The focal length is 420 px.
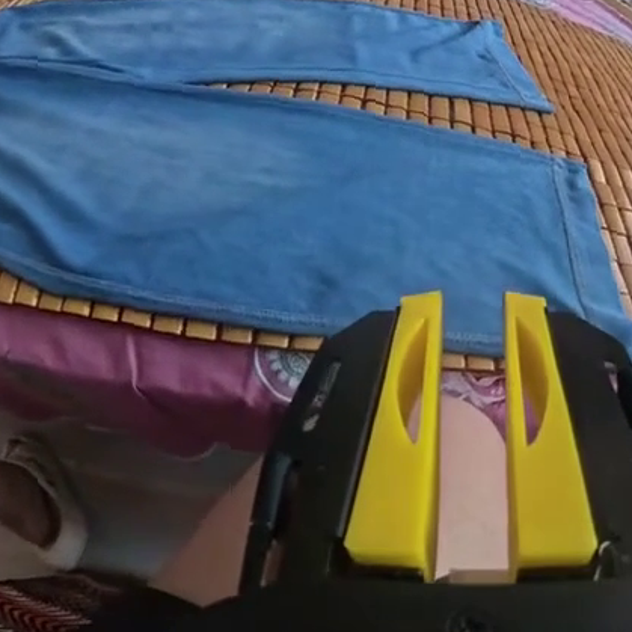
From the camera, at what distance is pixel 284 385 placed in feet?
0.973

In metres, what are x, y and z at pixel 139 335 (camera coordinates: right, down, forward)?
(-0.123, 0.014, 0.293)

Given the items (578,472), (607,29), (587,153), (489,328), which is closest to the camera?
(578,472)

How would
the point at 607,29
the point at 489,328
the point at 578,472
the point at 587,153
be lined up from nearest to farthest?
1. the point at 578,472
2. the point at 489,328
3. the point at 587,153
4. the point at 607,29

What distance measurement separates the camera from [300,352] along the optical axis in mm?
286

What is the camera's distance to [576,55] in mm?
552

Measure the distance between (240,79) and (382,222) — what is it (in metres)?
0.238

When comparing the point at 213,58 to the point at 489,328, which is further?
the point at 213,58

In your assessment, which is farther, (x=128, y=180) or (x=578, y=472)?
(x=128, y=180)

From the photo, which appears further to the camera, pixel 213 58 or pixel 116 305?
pixel 213 58

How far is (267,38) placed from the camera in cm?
46.9

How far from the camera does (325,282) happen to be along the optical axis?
11.91 inches

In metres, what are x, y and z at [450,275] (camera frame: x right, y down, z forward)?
(0.099, -0.031, 0.306)

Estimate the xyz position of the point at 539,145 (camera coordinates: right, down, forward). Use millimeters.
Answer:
(238, -194, 400)

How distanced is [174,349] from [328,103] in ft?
0.901

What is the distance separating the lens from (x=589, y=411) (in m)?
0.067

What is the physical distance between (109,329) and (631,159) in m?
0.586

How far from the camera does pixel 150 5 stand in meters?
0.514

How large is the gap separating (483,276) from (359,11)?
1.543 feet

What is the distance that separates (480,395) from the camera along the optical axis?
0.281m

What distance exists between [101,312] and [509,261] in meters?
0.309

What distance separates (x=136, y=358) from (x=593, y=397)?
0.293 metres

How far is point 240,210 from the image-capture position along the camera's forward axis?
0.332 metres
